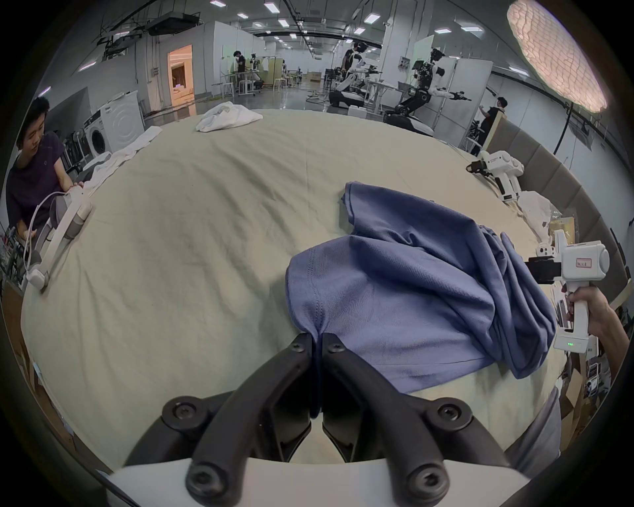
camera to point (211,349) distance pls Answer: about 13.8cm
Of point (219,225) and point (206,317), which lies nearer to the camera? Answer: point (206,317)
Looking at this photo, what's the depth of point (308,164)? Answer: about 34.3cm
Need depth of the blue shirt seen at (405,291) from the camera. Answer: about 18.1cm
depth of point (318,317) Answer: about 13.8cm
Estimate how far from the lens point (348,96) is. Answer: about 270.7cm
